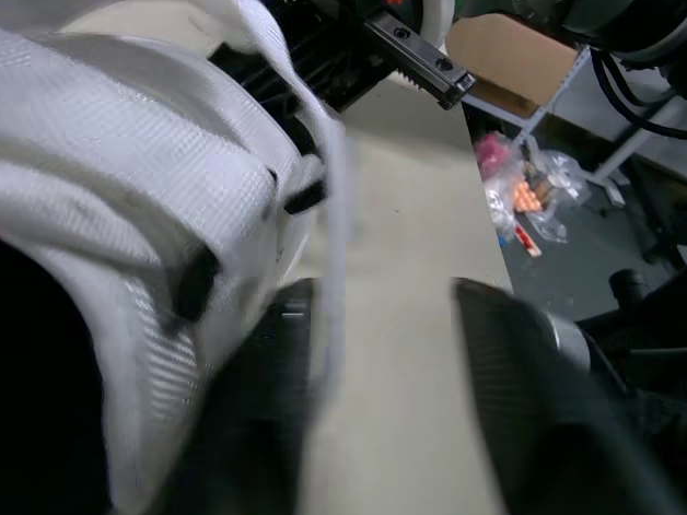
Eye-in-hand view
(1) How far away from the viewer does the surface at (434, 137) sit?
1) 57 millimetres
2) 526 millimetres
3) 251 millimetres
4) 120 millimetres
Solution: 3)
(2) For my depth test, please say which of the surface at (372, 198) and the surface at (374, 276) is the farther object.
1) the surface at (374, 276)
2) the surface at (372, 198)
Solution: 2)
(3) Need the closer of the surface at (403, 70) and the surface at (220, 115) to the camera.
1) the surface at (403, 70)
2) the surface at (220, 115)
Solution: 2)
(4) Distance from camera to the surface at (128, 413): does it exceed 40 millimetres?
1) Yes
2) No
Solution: 1)
(5) Is the surface at (208, 203) at less than 27 millimetres from the camera?
1) Yes
2) No
Solution: 2)
